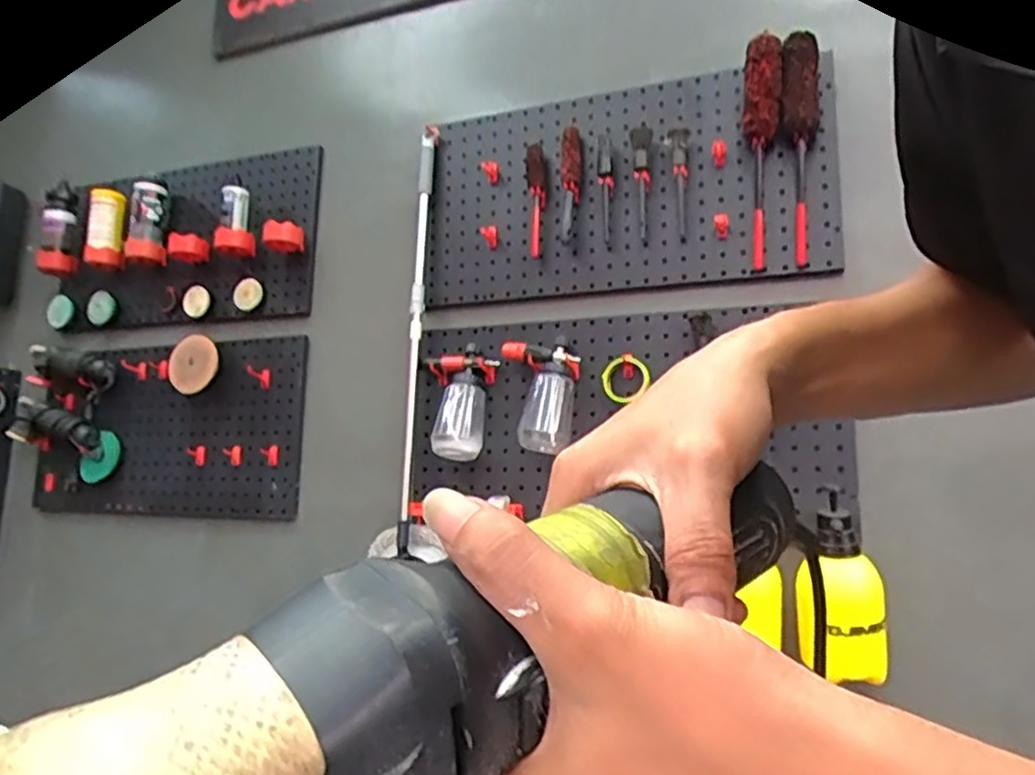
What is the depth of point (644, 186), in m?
1.395
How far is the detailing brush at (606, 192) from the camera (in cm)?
143.3
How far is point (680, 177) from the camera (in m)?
1.367
